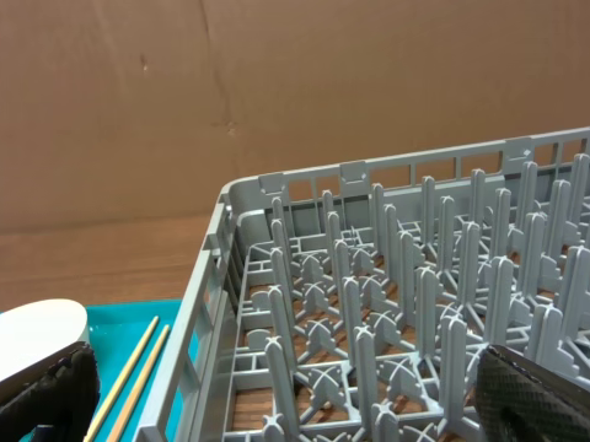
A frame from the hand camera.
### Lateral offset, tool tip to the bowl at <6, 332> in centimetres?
25 cm left

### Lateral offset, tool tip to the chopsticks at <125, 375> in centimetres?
14 cm left

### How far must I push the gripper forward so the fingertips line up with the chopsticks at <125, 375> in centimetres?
Approx. 18 cm

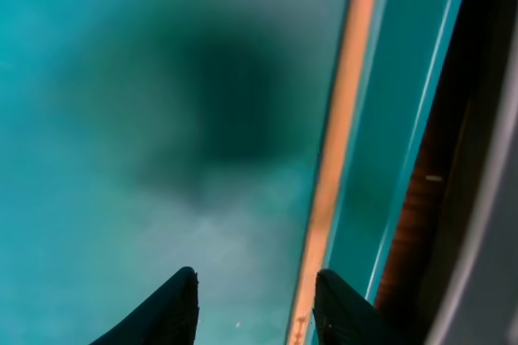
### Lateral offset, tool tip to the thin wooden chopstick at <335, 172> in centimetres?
3 cm right

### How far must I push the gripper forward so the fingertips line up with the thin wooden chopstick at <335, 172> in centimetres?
Approx. 3 cm

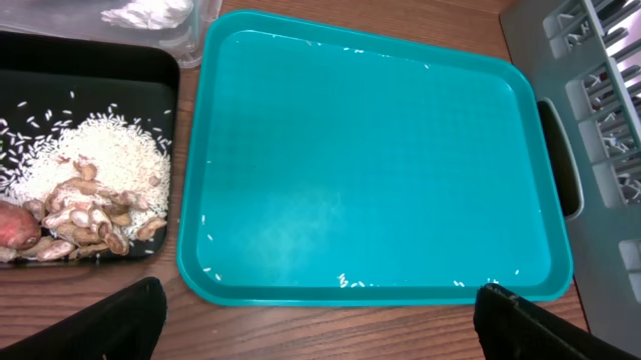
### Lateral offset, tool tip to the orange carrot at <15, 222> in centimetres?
22 cm left

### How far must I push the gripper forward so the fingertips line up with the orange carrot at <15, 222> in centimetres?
Approx. 12 cm

